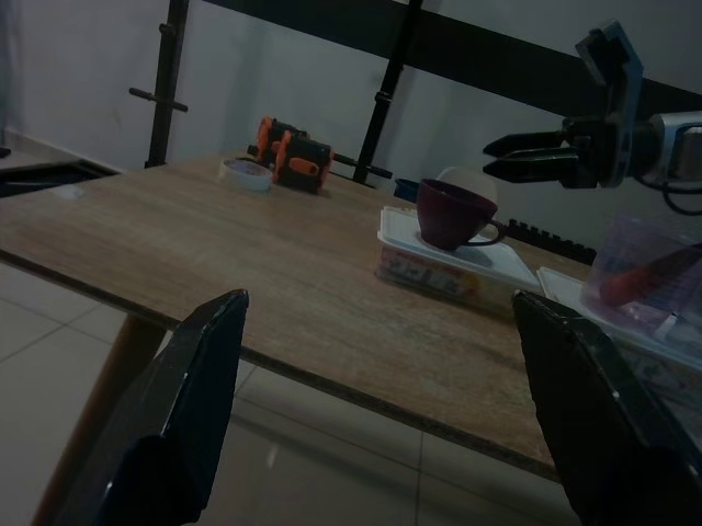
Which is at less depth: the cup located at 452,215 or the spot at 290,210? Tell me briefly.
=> Looks like the cup located at 452,215.
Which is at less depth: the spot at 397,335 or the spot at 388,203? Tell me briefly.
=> Looks like the spot at 397,335.
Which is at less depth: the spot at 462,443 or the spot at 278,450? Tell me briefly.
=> Looks like the spot at 462,443.
